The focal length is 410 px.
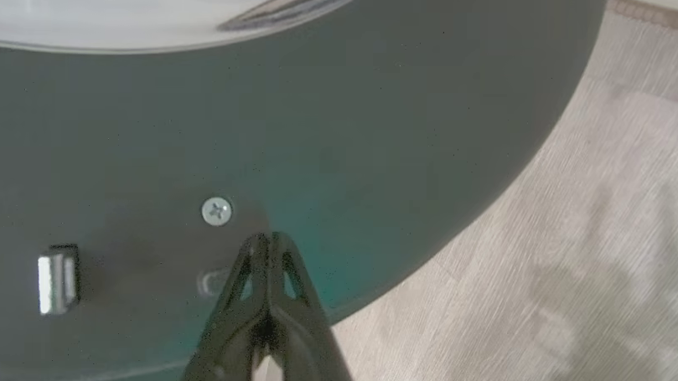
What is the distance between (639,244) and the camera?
466mm

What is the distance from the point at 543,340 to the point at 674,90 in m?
0.316

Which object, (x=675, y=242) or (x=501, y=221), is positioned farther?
(x=501, y=221)

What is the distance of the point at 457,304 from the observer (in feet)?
2.278

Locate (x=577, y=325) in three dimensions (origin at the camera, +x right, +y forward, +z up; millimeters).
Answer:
(279, 521, -160)

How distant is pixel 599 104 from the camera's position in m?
0.506

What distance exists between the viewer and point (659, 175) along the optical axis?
45.2cm

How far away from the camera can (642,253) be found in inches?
18.28

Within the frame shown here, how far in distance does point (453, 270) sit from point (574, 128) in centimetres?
27.9

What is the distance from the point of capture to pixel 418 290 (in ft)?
2.568

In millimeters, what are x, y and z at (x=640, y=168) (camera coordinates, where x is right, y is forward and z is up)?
(305, 468, 21)

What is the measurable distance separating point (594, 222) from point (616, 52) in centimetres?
18.4

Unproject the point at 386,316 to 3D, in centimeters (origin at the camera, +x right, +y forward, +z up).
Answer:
(9.8, 87.1, -26.6)

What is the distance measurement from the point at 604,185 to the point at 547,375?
248mm

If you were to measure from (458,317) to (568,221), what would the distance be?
24.3 cm

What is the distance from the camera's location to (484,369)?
0.645 metres

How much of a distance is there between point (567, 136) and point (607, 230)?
11.9 cm

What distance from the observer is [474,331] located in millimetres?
663

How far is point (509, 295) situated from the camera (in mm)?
606
